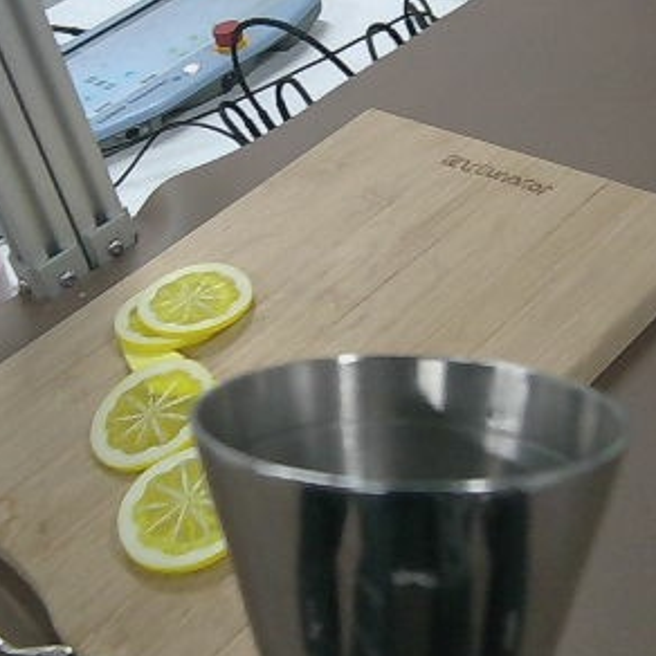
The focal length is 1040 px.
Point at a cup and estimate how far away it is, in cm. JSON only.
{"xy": [412, 504], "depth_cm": 9.9}
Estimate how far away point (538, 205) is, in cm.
52.5
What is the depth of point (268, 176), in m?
0.64
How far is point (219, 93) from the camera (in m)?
0.97
